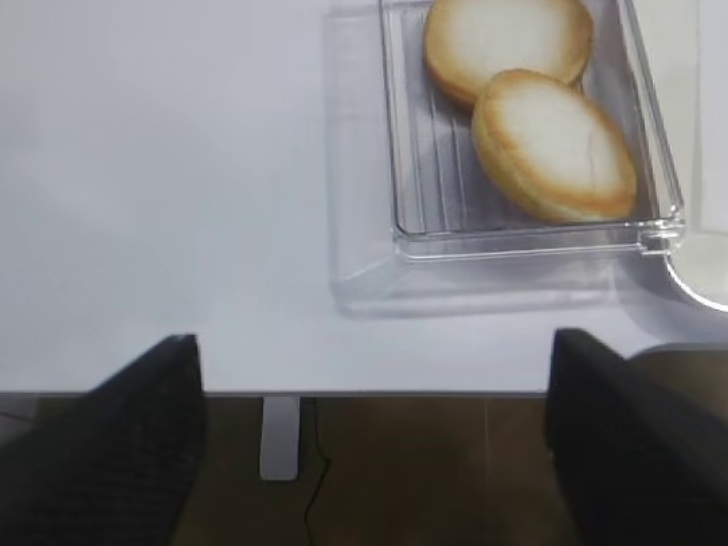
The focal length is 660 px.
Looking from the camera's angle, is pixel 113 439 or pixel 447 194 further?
pixel 447 194

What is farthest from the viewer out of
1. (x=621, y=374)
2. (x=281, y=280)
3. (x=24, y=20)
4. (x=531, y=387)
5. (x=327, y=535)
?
(x=327, y=535)

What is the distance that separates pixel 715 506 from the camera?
2.64 inches

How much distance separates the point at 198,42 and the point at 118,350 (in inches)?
7.90

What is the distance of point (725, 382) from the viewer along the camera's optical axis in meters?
1.143

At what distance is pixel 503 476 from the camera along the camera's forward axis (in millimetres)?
1103

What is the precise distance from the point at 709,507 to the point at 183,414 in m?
0.078

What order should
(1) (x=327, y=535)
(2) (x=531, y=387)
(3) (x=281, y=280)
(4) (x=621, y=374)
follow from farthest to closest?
(1) (x=327, y=535)
(3) (x=281, y=280)
(2) (x=531, y=387)
(4) (x=621, y=374)

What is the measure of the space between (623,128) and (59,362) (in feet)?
1.097

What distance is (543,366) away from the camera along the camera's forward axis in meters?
0.335

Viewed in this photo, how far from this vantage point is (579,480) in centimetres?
10.7

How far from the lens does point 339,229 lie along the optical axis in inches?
14.47

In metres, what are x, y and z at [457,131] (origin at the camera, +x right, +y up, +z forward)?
(0.055, 0.083, 0.383)

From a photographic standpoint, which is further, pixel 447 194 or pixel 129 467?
pixel 447 194

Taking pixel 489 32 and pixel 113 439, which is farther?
pixel 489 32

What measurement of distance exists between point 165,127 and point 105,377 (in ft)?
0.499

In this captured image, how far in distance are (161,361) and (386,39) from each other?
0.346 metres

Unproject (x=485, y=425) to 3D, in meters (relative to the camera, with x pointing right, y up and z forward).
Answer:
(0.207, -0.259, 1.131)

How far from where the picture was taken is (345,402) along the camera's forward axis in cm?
115.9

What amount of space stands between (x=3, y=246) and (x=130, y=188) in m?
0.078

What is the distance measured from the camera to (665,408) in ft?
0.287

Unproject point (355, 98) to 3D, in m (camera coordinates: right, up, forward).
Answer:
(-0.005, 0.106, 0.396)

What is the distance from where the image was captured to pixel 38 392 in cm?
34.9
